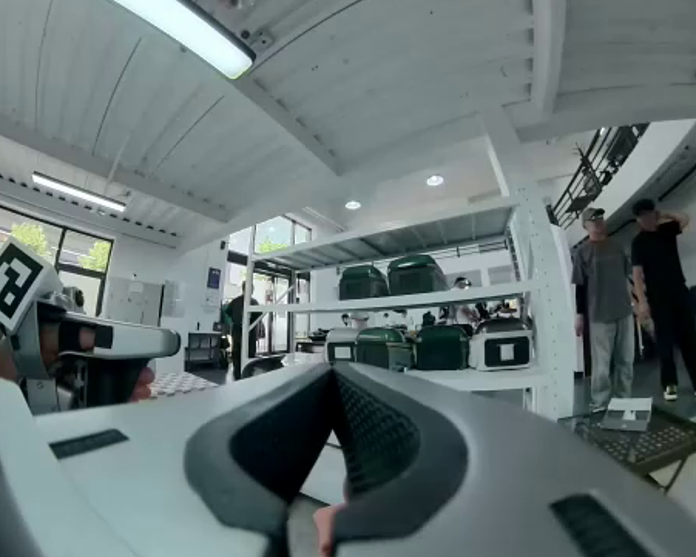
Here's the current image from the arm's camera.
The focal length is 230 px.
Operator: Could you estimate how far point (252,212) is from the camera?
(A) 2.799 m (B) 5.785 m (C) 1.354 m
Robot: A
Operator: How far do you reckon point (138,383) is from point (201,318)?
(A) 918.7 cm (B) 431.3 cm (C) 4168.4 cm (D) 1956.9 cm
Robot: B
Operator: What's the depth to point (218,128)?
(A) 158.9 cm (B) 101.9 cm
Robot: A
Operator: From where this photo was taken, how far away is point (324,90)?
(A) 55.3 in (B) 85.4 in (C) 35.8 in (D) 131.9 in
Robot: A
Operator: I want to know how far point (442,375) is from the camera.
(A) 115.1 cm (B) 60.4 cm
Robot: A
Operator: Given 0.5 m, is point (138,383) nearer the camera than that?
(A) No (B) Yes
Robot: B
